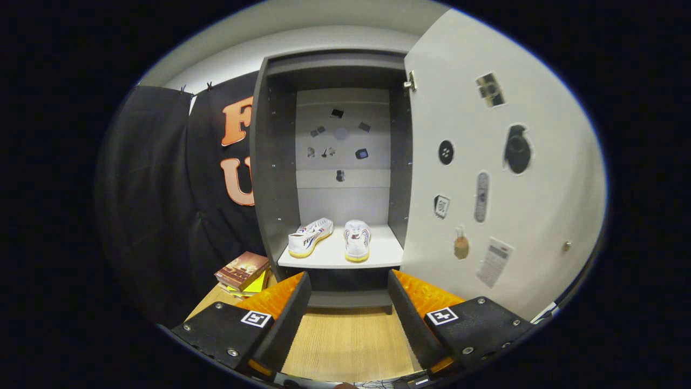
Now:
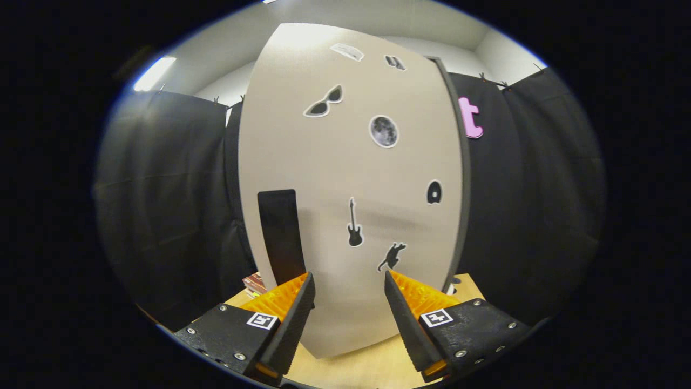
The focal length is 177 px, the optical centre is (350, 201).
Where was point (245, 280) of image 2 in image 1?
[217, 274]
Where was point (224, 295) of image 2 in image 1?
[199, 291]
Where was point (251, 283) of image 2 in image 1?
[223, 277]
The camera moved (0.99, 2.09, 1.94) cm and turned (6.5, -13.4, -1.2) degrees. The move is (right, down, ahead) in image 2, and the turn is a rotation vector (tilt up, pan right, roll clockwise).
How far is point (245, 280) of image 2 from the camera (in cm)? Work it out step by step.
Match in image 1: (217, 274)
Lens distortion: too large to triangulate
Depth by eye ~ 58.0 cm
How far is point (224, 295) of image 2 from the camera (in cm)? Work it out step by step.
Match in image 1: (199, 291)
Lens distortion: too large to triangulate
Depth by eye ~ 75.4 cm
